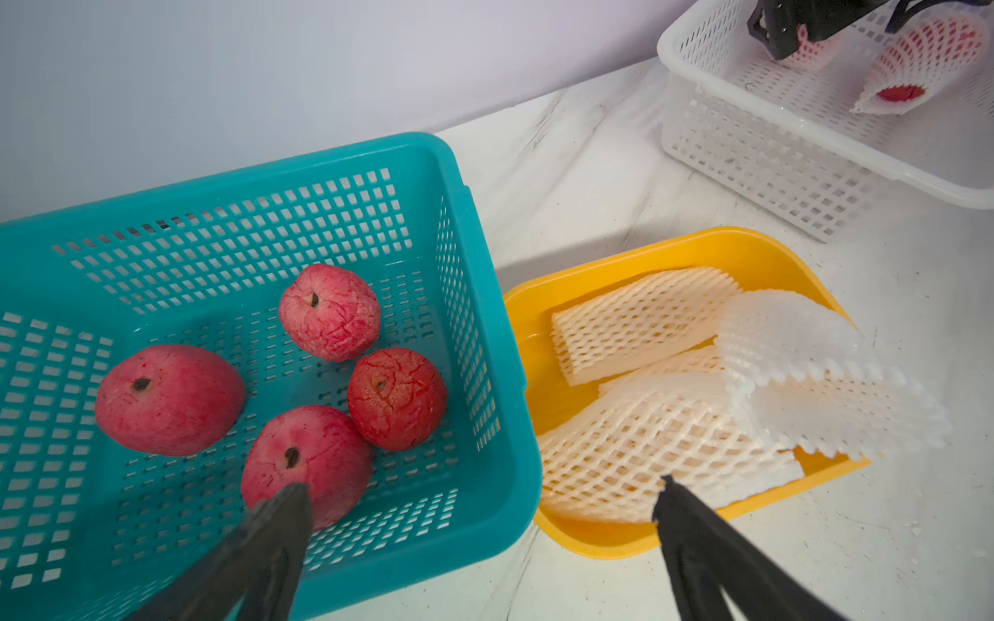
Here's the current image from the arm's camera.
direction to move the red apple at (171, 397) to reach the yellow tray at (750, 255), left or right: right
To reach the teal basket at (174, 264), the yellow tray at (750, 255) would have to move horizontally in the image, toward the left.
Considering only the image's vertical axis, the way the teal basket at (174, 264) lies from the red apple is up.
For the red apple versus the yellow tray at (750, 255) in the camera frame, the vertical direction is down.
